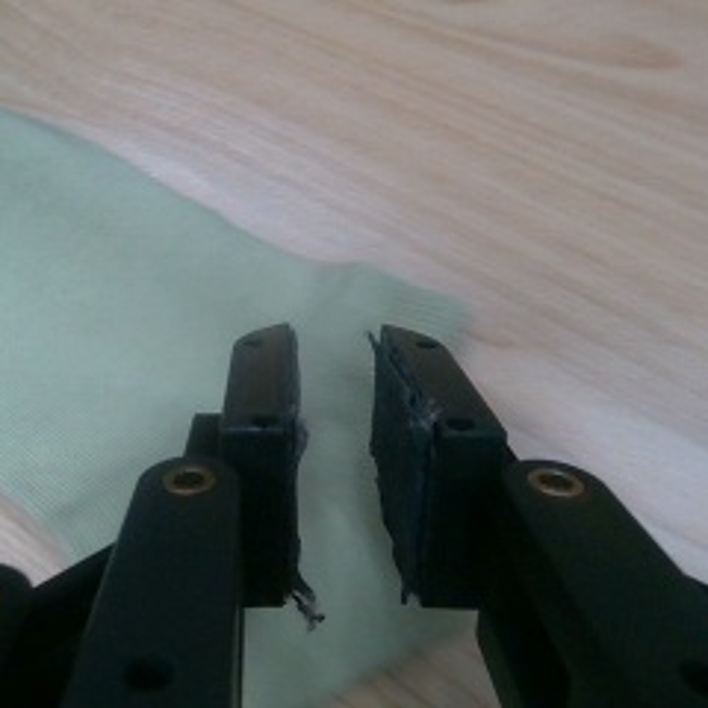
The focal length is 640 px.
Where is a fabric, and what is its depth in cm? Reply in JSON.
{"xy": [33, 293], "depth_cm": 14.9}
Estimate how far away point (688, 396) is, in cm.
13.5
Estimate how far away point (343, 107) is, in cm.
16.5
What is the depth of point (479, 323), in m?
0.14
